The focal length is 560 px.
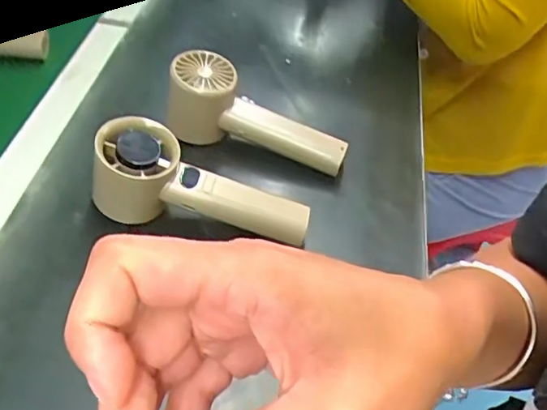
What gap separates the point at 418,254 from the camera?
0.444m

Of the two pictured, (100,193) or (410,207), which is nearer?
(100,193)

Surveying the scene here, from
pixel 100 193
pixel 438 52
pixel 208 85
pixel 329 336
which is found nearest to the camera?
pixel 329 336

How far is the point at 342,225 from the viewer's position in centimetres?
45.2

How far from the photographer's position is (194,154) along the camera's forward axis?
47.4 cm

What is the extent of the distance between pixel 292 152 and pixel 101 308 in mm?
334

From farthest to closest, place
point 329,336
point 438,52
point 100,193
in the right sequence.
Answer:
point 438,52 → point 100,193 → point 329,336

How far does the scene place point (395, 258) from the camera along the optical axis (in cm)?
44.6

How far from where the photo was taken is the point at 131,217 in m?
0.405

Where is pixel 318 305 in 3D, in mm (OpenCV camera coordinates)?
(13, 28, 157)

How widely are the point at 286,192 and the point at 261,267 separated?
32.5 cm

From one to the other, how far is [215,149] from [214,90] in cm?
5.6

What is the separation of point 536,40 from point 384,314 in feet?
1.557

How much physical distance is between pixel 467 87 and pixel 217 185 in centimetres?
36.0

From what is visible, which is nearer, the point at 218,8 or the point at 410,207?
the point at 410,207

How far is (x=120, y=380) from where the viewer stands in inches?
5.89

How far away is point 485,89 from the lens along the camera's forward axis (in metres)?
0.625

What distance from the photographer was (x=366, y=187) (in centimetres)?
47.5

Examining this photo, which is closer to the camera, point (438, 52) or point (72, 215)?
point (72, 215)

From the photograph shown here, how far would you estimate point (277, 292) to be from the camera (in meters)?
0.152

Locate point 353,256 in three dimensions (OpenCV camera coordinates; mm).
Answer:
(64, 41, 451)

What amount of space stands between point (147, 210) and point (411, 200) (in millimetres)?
224

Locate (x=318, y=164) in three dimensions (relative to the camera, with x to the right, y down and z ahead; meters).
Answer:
(0.037, -0.034, 0.467)
